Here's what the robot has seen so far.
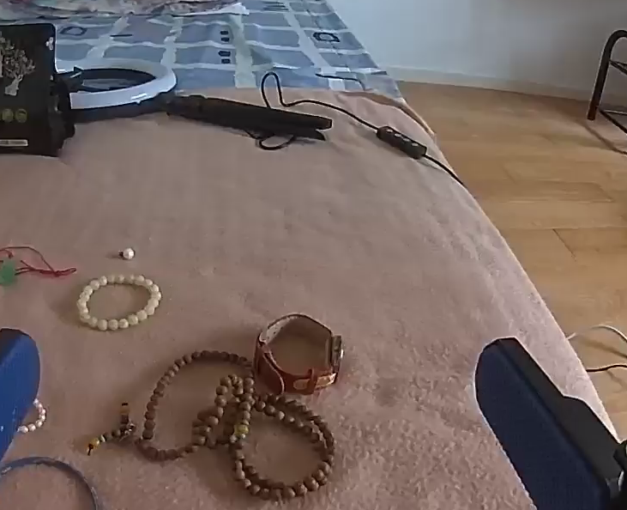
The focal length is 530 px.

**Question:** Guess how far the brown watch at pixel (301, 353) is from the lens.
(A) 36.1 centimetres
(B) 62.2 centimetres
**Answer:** A

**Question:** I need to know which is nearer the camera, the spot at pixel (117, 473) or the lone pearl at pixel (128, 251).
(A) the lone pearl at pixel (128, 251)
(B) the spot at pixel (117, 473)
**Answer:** B

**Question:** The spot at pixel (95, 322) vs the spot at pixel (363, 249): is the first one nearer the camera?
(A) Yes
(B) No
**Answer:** A

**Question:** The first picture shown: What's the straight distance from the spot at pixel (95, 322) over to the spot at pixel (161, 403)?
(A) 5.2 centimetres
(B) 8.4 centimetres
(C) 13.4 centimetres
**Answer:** B

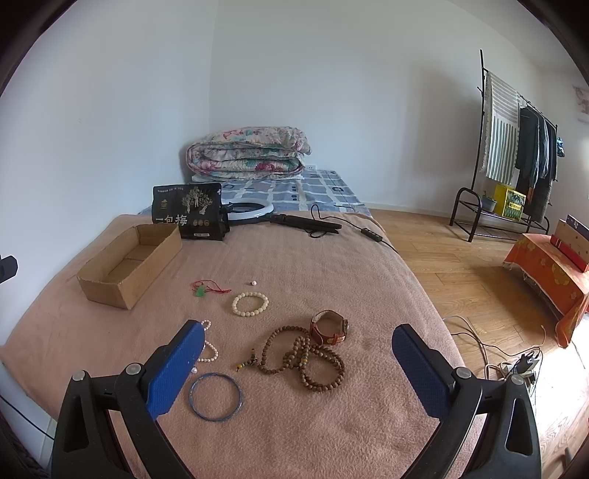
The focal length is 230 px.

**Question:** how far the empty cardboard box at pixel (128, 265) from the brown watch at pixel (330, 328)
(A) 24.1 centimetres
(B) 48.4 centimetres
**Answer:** B

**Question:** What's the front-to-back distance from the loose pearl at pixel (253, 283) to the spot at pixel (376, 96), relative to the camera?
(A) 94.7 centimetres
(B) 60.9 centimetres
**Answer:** A

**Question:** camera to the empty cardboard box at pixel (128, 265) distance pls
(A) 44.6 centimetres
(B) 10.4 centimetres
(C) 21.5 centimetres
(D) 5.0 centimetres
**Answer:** A

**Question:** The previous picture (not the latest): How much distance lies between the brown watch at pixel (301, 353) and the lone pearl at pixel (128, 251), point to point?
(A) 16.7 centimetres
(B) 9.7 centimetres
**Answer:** A

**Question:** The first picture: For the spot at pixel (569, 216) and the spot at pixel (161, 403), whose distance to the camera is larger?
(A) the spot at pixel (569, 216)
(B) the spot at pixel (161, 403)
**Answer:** A

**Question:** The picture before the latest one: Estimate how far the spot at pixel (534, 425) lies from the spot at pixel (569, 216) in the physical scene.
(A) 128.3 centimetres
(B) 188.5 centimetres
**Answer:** A

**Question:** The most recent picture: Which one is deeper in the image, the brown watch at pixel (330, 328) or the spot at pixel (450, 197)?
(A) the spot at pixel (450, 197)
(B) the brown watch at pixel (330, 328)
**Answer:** A

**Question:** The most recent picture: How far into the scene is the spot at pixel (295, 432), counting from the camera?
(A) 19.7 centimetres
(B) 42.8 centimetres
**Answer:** A

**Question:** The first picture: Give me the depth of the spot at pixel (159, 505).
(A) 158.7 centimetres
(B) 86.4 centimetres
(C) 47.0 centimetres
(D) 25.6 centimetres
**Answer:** D

